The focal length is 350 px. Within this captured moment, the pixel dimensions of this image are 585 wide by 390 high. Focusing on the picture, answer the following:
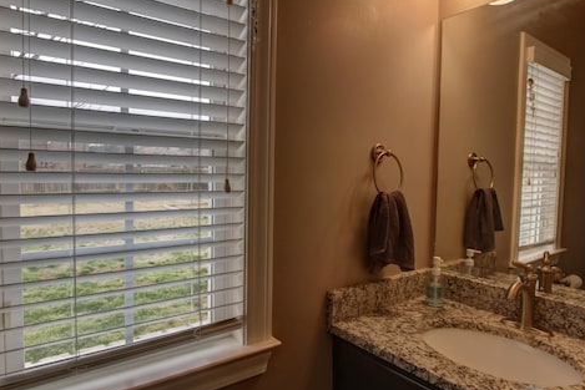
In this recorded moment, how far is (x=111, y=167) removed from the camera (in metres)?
0.82

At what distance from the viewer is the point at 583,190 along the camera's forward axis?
1.24 metres

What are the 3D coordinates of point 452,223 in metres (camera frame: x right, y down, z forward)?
(0.69, 0.12, 1.54)

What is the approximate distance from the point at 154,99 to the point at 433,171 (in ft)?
3.92

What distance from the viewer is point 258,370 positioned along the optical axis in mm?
1047

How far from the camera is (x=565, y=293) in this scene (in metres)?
1.23

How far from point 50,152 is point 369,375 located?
3.58 feet

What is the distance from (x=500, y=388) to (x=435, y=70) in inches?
47.4

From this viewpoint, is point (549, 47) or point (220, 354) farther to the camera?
point (549, 47)

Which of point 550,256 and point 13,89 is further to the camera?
point 550,256

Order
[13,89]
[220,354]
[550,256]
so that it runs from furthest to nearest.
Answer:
[550,256], [220,354], [13,89]

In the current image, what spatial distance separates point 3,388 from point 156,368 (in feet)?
1.05

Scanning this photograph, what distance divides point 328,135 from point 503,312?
0.93 meters

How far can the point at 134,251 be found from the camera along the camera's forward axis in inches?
33.6

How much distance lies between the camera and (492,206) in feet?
4.78

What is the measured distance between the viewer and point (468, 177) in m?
1.50

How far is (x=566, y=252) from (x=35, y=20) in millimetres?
1705

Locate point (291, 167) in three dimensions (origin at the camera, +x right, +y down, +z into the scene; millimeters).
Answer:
(-7, -88, 1110)

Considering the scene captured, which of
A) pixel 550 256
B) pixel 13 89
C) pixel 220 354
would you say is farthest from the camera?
pixel 550 256

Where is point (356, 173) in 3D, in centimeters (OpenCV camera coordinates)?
(23, -8, 127)

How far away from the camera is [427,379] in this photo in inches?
37.3

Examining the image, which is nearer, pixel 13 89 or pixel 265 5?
pixel 13 89

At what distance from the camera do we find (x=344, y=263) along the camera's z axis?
4.17 feet
